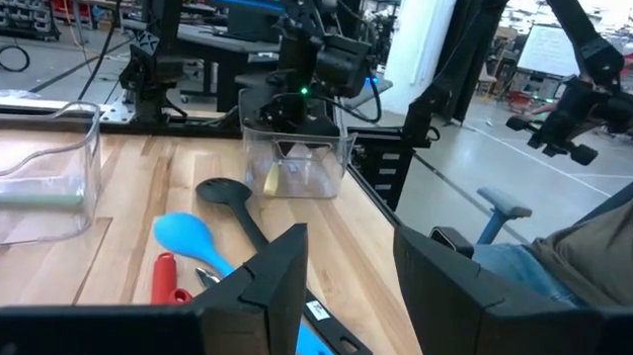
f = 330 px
**Question:** Could you estimate how far point (612, 304) is from the camera? Answer in a sentence.
**Answer:** The estimated depth of point (612, 304) from the camera is 54.3 centimeters.

**Question:** Which has the larger distance to the camera, point (163, 48) or point (37, 282)? Answer in a sentence.
**Answer:** Between point (163, 48) and point (37, 282), the object deeper in the scene is point (163, 48).

**Question:** Which is the far one, point (567, 171) or point (563, 231)? Answer in a sentence.
**Answer:** Between point (563, 231) and point (567, 171), the one that lies farther from the camera is point (567, 171).

**Question:** Point (217, 27) or point (329, 156): which one is nearer the camera? Answer in a sentence.
**Answer:** From the camera's viewpoint, the closer of point (217, 27) and point (329, 156) is point (329, 156).

**Question:** Can you measure point (217, 27) to point (163, 48)? Answer in a sentence.
**Answer:** Between point (217, 27) and point (163, 48), the distance is 71.9 centimeters.

